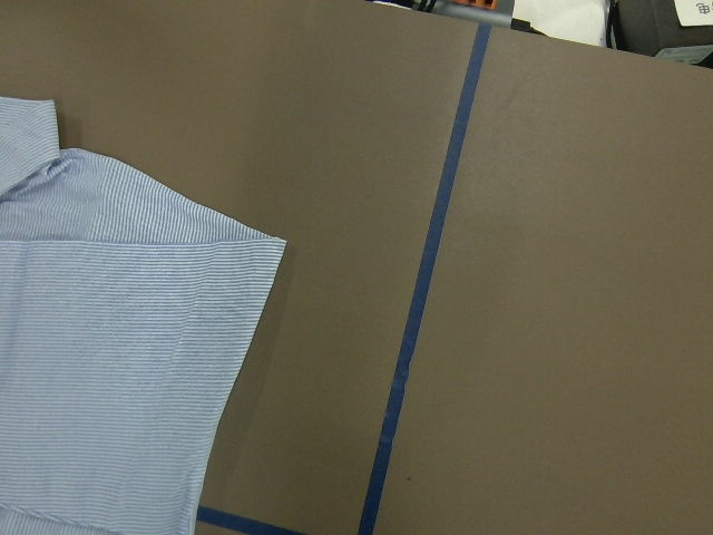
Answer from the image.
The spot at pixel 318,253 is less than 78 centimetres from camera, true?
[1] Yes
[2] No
[1] Yes
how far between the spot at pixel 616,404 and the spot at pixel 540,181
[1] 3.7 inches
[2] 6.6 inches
[2] 6.6 inches
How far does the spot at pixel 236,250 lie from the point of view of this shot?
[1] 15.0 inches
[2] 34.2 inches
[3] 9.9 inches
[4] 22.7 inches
[1] 15.0 inches
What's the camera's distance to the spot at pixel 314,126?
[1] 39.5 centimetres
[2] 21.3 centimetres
[1] 39.5 centimetres
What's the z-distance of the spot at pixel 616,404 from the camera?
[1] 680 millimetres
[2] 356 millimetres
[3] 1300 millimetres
[2] 356 millimetres
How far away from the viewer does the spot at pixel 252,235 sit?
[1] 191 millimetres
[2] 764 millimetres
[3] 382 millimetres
[3] 382 millimetres
